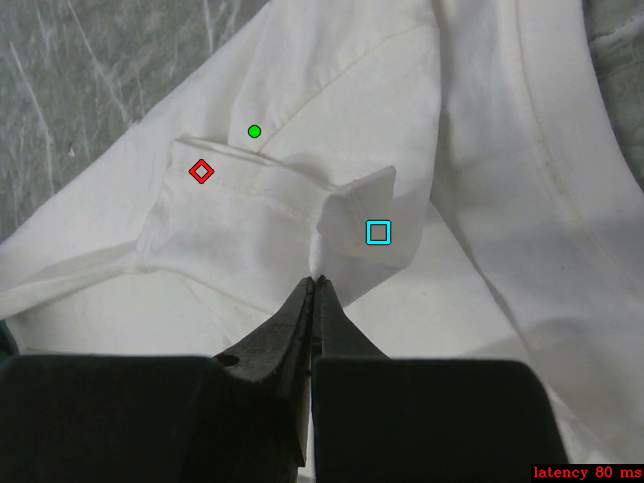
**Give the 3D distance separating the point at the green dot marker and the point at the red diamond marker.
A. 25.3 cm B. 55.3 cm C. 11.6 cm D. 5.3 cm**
D

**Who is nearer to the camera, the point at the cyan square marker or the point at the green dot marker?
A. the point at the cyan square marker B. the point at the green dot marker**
A

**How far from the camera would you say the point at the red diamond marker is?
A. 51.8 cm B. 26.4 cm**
B

